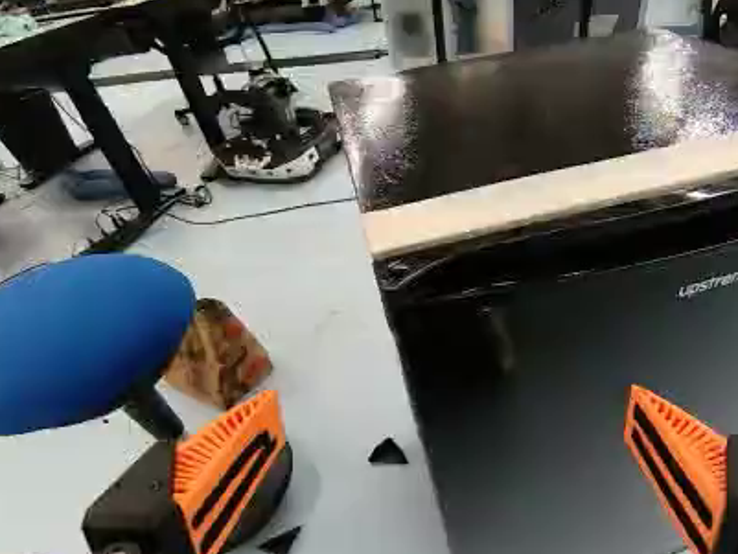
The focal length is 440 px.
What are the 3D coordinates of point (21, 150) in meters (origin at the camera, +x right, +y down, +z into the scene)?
(-1.968, -0.720, 2.949)

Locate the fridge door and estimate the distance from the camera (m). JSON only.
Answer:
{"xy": [571, 370], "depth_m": 0.296}

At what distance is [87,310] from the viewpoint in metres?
0.63

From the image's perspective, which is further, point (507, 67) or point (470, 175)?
point (507, 67)

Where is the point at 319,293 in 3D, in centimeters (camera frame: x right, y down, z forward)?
(-15.9, 5.9, 153.7)

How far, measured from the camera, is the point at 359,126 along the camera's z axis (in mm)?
428

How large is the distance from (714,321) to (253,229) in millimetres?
1850

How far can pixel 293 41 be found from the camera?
4.77 m

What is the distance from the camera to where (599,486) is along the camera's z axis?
43.2cm

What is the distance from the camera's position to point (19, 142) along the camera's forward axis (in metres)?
2.92

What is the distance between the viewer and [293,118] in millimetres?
2332

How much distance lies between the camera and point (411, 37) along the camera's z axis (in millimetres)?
3175

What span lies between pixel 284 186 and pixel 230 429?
2178 mm

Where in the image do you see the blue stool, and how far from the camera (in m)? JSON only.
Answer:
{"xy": [67, 345], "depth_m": 0.597}

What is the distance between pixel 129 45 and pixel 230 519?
2.03 metres

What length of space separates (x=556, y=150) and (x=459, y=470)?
273 mm

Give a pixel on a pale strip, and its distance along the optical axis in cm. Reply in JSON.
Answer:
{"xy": [635, 184], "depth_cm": 26.2}

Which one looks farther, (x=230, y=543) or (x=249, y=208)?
(x=249, y=208)

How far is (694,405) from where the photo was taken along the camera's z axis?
1.179 ft

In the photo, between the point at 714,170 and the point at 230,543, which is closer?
the point at 714,170

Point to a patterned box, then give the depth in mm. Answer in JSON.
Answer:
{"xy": [221, 359], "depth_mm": 1140}
